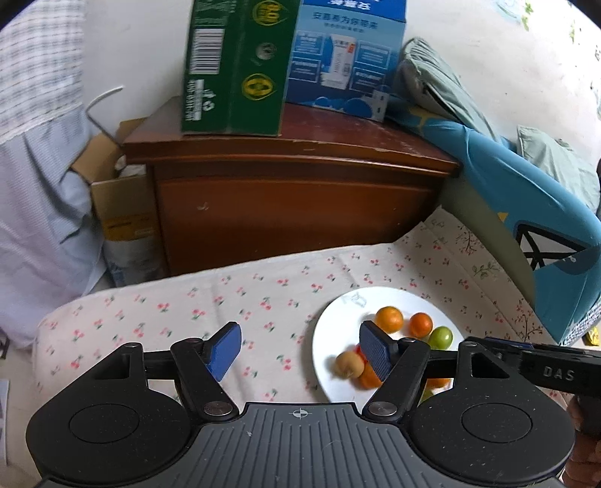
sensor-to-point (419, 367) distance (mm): 79
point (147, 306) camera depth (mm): 290
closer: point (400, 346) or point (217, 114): point (400, 346)
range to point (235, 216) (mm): 371
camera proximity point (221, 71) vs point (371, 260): point (221, 71)
